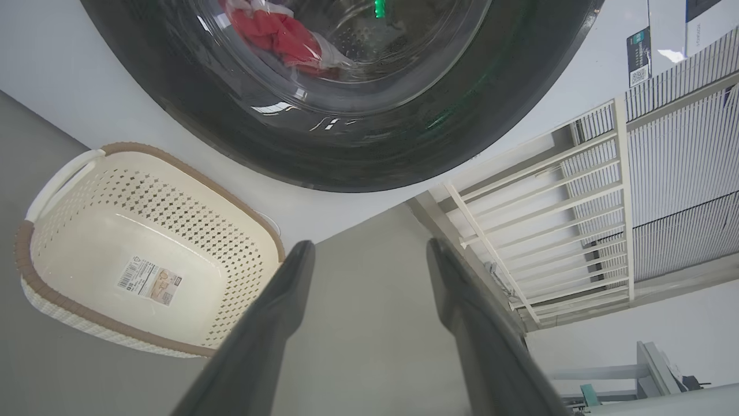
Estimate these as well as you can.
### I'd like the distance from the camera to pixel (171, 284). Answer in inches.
17.2 inches

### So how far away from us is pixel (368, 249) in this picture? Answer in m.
0.970 meters

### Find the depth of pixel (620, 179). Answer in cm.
141.4 centimeters

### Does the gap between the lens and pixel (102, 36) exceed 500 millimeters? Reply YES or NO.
NO

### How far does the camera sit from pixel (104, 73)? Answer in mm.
330 millimeters

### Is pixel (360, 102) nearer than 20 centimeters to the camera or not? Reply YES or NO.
NO

